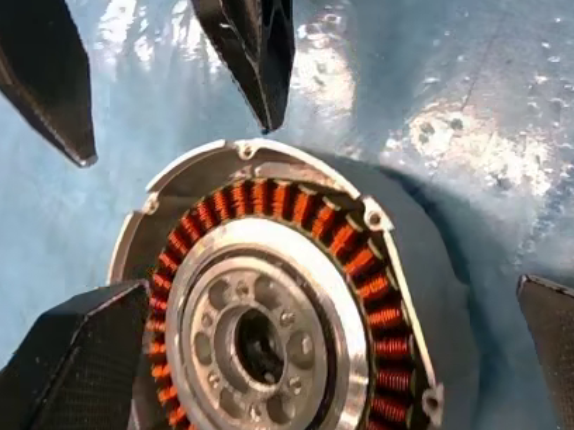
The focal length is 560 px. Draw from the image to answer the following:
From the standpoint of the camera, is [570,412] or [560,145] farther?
[560,145]

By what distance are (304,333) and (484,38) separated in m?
0.07

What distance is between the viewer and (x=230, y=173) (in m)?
0.13

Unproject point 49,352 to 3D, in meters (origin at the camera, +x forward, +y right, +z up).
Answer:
(0.071, -0.031, -0.018)

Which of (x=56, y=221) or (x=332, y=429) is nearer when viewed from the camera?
(x=332, y=429)

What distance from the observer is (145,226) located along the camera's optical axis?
14.2 cm

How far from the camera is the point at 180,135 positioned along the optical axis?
0.18m

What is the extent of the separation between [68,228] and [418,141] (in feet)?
0.52

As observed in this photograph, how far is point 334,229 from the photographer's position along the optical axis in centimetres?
11.1

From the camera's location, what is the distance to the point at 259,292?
0.387 ft

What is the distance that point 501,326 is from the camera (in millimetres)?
115

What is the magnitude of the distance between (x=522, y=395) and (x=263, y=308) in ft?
0.19

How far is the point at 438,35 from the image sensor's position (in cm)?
12.5

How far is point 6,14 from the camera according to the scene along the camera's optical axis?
0.463 ft

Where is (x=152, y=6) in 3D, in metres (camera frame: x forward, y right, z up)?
(0.191, -0.045, 0.070)

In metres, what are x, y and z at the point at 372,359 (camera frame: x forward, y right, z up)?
(0.104, 0.016, -0.027)

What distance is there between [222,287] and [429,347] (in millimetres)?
49

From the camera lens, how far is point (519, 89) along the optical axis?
113 millimetres

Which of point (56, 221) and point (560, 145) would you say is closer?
point (560, 145)

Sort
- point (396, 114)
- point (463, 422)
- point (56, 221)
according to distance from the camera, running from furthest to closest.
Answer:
point (56, 221) > point (396, 114) > point (463, 422)

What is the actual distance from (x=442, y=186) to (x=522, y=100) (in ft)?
0.08

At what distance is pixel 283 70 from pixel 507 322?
0.234 ft

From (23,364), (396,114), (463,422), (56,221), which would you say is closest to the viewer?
(23,364)
